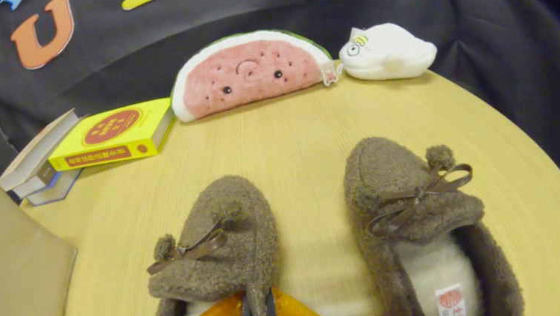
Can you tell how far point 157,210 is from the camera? 9.7 inches
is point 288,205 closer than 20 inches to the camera yes
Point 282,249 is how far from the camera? 7.0 inches
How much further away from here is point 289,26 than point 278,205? 15.0 inches
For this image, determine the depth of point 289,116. 14.3 inches
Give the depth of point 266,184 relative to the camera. 9.6 inches
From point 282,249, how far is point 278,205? 2.0 inches
